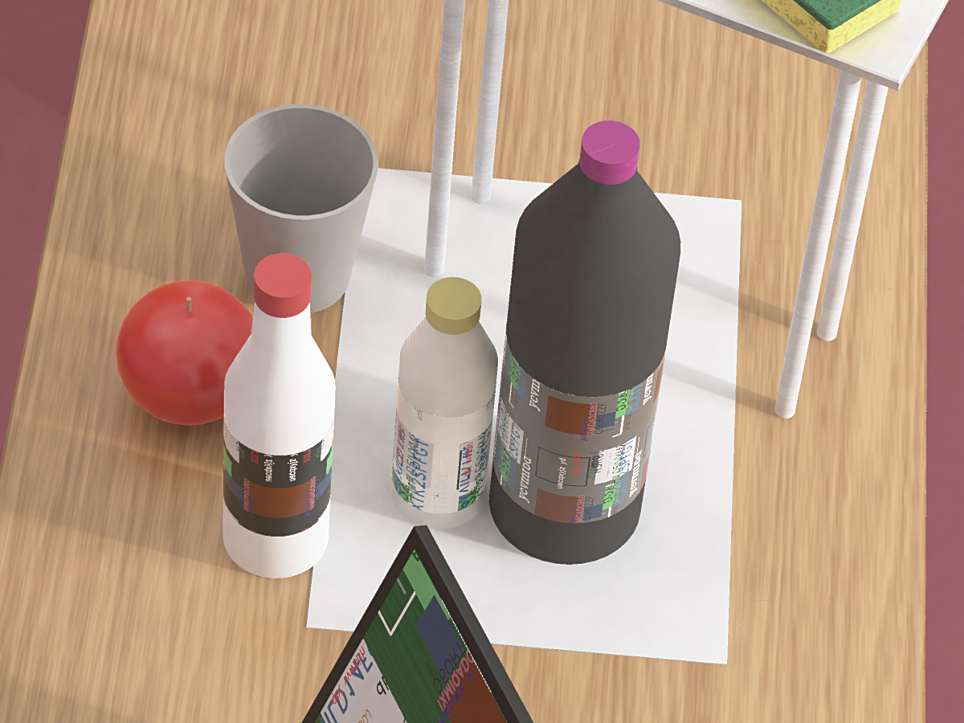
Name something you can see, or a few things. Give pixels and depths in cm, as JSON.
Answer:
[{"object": "cup", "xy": [302, 181], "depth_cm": 228.0}]

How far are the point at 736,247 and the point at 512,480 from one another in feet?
0.894

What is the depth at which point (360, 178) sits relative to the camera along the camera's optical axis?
224.8cm

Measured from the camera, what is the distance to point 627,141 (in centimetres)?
195.8

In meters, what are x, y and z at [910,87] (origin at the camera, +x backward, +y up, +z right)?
(-2.422, 0.174, 0.272)

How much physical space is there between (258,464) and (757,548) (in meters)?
0.306

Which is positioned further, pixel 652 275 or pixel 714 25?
pixel 714 25

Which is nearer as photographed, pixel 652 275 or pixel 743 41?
pixel 652 275

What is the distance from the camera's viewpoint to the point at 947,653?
2.964 m

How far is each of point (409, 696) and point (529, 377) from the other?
202 mm

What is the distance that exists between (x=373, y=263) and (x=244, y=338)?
149mm

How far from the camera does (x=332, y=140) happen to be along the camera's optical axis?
2252 millimetres

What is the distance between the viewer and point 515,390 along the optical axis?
2081mm

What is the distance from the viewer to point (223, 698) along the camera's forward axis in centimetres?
210.3

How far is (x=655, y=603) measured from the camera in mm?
2159

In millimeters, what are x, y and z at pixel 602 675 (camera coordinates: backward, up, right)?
(-2128, -175, 67)

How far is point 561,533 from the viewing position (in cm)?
214.9

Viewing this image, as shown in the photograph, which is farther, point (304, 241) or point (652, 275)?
point (304, 241)
